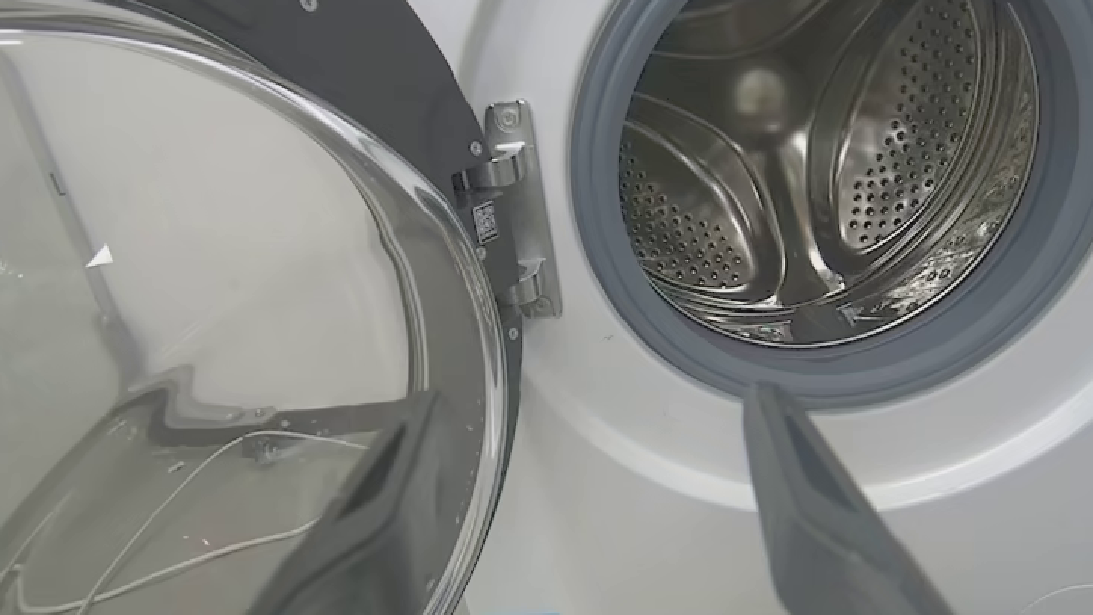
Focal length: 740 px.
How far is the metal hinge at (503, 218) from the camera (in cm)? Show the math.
Actual size ~ 12.3 cm
Opposite edges: (486, 109), (518, 307)
Size in the image = sqrt((518 - 486)**2 + (307 - 109)**2) = 201 px
Distance from the camera = focal length * actual size / size in the image = 740 * 12.3 / 201 = 45.3 cm
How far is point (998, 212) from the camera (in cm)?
51.1
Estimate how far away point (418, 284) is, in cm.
36.5
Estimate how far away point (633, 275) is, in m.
0.497
